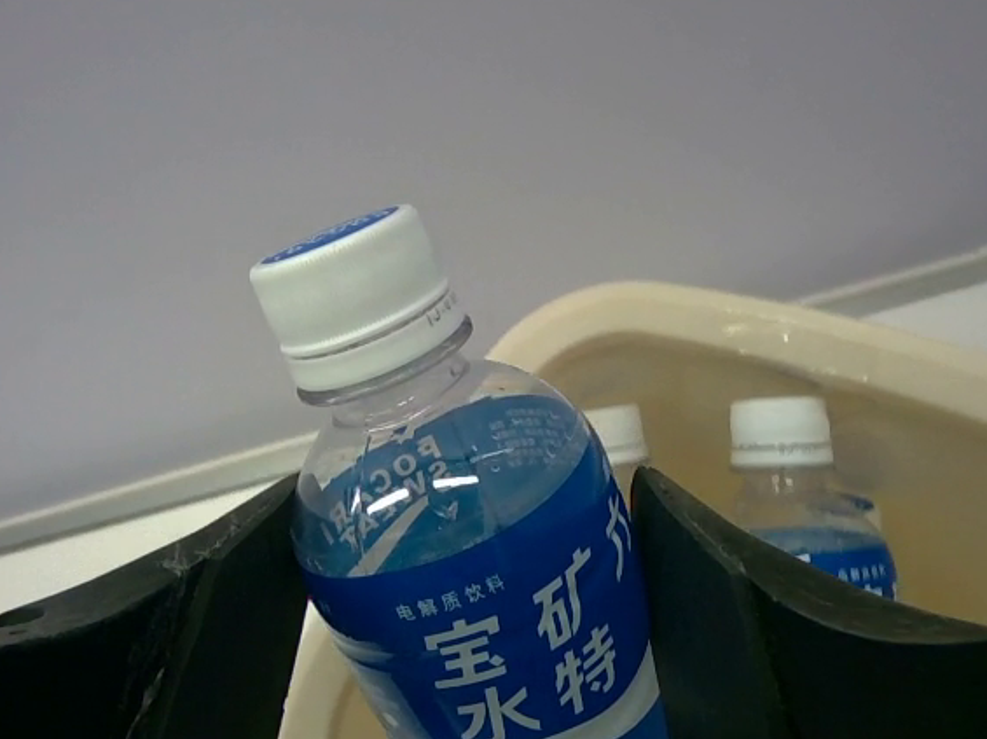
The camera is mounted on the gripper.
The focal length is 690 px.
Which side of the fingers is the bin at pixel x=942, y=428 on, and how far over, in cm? The side offset from the fingertips to the bin at pixel x=942, y=428 works out to 12.4 centimeters right.
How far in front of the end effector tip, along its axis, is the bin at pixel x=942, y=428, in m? The along-axis distance from the fingertips to the bin at pixel x=942, y=428 works out to 0.030 meters.
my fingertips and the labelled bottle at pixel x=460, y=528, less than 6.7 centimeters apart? yes
